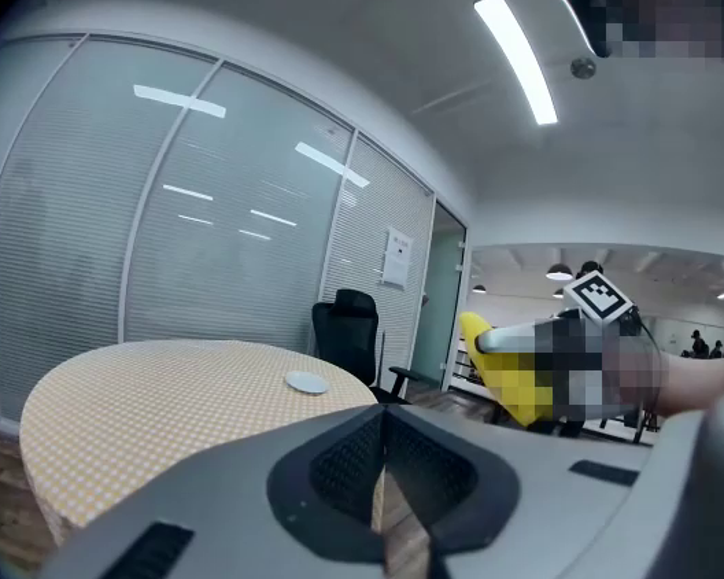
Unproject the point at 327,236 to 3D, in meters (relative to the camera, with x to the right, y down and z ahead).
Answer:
(-0.233, -0.352, 1.364)

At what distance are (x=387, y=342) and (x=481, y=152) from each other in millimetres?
2939

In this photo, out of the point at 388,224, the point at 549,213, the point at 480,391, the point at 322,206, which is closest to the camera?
the point at 322,206

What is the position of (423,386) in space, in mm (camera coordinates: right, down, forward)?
(831, 1330, 2587)

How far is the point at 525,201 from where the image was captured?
216.5 cm

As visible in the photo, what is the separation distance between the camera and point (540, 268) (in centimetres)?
256.7

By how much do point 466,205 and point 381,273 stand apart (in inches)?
71.81

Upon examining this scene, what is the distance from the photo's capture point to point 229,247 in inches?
39.56

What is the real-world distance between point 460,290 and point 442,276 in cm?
30.8

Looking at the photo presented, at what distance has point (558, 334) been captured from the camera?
0.153 meters

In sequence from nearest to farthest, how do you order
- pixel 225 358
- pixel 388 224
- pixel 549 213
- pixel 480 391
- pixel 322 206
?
pixel 225 358, pixel 322 206, pixel 388 224, pixel 549 213, pixel 480 391

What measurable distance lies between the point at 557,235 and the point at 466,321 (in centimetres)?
276.2

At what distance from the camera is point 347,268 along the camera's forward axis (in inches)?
58.03

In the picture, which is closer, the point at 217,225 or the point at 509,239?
the point at 217,225

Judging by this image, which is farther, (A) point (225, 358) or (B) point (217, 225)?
(B) point (217, 225)

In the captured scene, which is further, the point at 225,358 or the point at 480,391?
the point at 480,391

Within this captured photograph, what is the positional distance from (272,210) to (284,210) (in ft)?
0.242

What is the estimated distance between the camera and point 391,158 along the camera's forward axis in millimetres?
1658

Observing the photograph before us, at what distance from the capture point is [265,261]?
1130 millimetres

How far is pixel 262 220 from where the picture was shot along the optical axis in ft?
3.613

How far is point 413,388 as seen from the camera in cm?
242.5

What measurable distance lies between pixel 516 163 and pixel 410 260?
2328mm

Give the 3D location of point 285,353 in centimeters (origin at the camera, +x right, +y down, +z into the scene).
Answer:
(-36.3, 29.7, 92.8)
